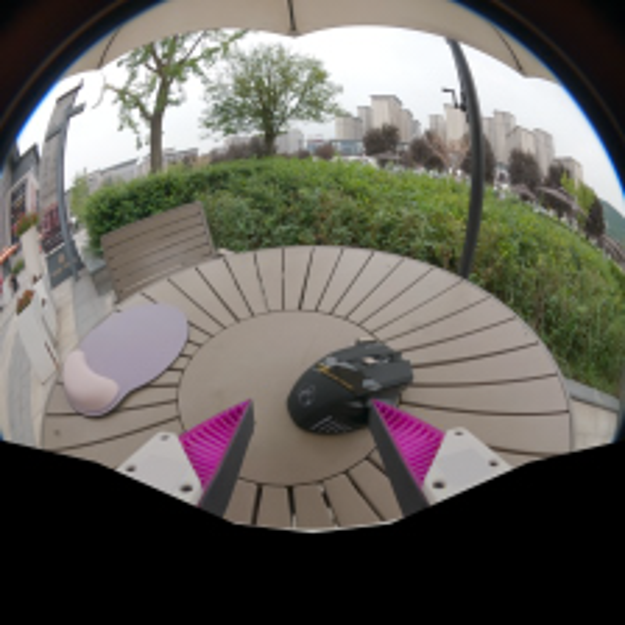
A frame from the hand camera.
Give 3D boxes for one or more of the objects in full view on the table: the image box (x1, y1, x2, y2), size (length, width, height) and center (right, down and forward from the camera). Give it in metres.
1. black computer mouse: [287, 340, 413, 435], [0.119, 0.065, 0.043], [0.038, 0.071, 0.216] m

